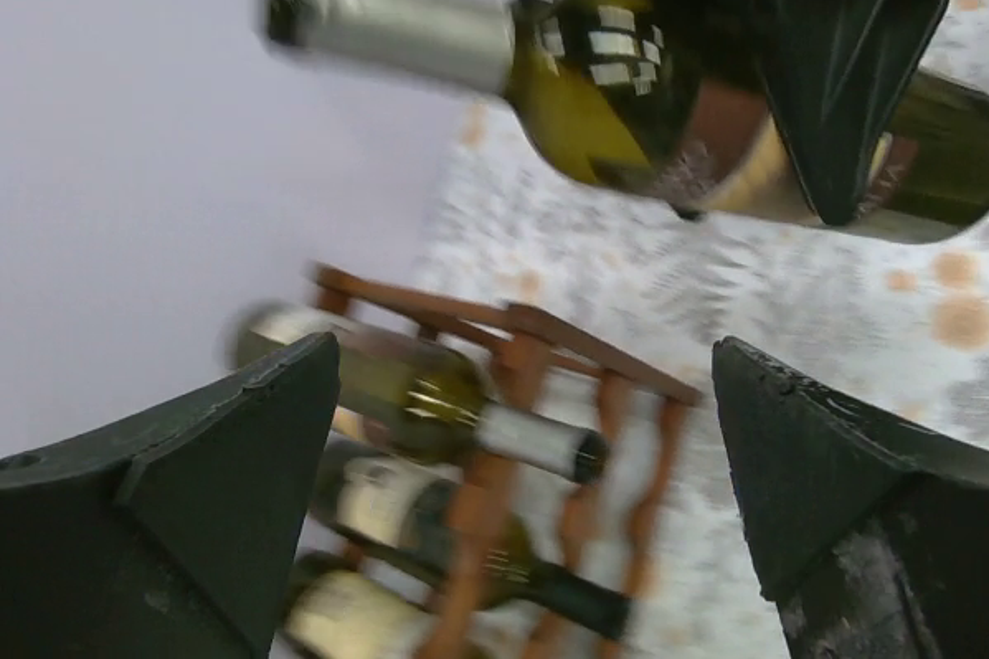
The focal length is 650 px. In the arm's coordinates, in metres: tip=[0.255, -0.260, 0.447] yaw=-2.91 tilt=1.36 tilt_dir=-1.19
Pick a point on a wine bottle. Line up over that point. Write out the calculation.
Wine bottle: pixel (387, 502)
Where the gripper would land: (853, 507)
Error right in the picture ≈ -0.296 m
Error up in the picture ≈ 0.002 m
Picture right, in the arm's axes = (cos(yaw), sin(yaw)) = (cos(-2.91), sin(-2.91)) = (-0.973, -0.230)
Picture up, in the arm's axes = (-sin(yaw), cos(yaw)) = (0.230, -0.973)
Move = error right × picture right + error up × picture up = -0.296 × (-0.973, -0.230) + 0.002 × (0.230, -0.973) = (0.288, 0.066) m
Target = tip + move = (0.255, -0.260) + (0.288, 0.066) = (0.543, -0.194) m
Distance to move = √(0.288² + 0.066²) = 0.295 m
Lined up before moving (within 0.02 m)? 0.295 ≥ 0.02, so no
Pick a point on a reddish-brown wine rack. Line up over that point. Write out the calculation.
Reddish-brown wine rack: pixel (525, 341)
Where the gripper would land: (853, 507)
Error right in the picture ≈ -0.121 m
Error up in the picture ≈ 0.078 m
Picture right, in the arm's axes = (cos(yaw), sin(yaw)) = (cos(-2.91), sin(-2.91)) = (-0.973, -0.230)
Picture up, in the arm's axes = (-sin(yaw), cos(yaw)) = (0.230, -0.973)
Move = error right × picture right + error up × picture up = -0.121 × (-0.973, -0.230) + 0.078 × (0.230, -0.973) = (0.136, -0.048) m
Target = tip + move = (0.255, -0.260) + (0.136, -0.048) = (0.391, -0.308) m
Distance to move = √(0.136² + (-0.048)²) = 0.144 m
Lined up before moving (within 0.02 m)? 0.144 ≥ 0.02, so no
